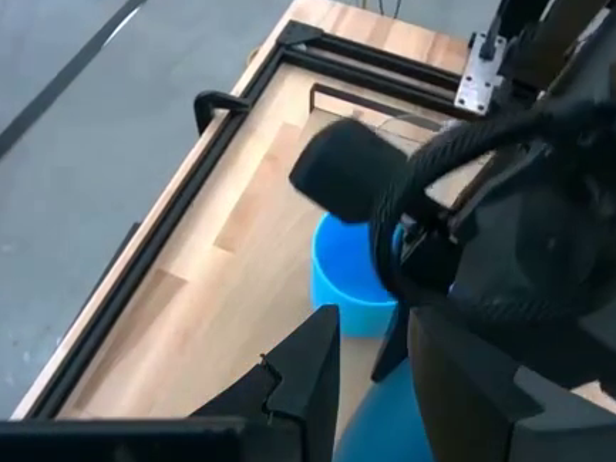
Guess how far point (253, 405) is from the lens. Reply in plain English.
The camera depth at point (253, 405) is 0.06 m.

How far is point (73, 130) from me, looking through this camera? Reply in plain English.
Along the camera's viewing axis, point (73, 130) is 1.72 m out.

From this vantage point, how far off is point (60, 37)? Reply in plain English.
Looking through the camera, point (60, 37) is about 1.94 m away.

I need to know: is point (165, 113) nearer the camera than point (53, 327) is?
no

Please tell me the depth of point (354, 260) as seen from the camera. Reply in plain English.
Seen from the camera, point (354, 260) lies at a depth of 0.38 m.

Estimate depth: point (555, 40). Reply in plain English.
The distance from the camera to point (555, 40) is 0.53 m.

